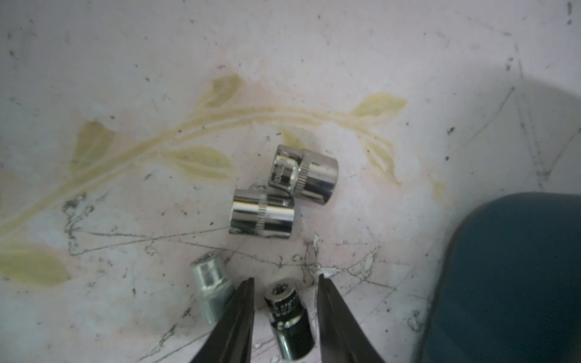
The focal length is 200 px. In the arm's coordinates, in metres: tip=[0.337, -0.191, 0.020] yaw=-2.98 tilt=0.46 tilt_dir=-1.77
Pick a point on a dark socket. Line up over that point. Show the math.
Dark socket: at (290, 318)
Going straight down, the gripper lands at: (286, 292)
Gap right in the picture ~ 0.001 m
Gap up in the picture ~ -0.008 m
Picture right, in the arm's axes = (cos(yaw), sin(yaw)) = (cos(-2.98), sin(-2.98)) = (-0.987, -0.161)
Picture up, in the arm's axes = (-sin(yaw), cos(yaw)) = (0.161, -0.987)
Move = gap right * picture right + gap up * picture up = 0.001 * (-0.987, -0.161) + (-0.008) * (0.161, -0.987) = (-0.002, 0.008) m
Goal = tip + move = (0.337, -0.191) + (-0.002, 0.008) = (0.335, -0.183) m
Length of the move = sqrt((-0.002)**2 + 0.008**2) = 0.008 m
Lined up to begin with (within 0.02 m)? 0.008 < 0.02, so yes
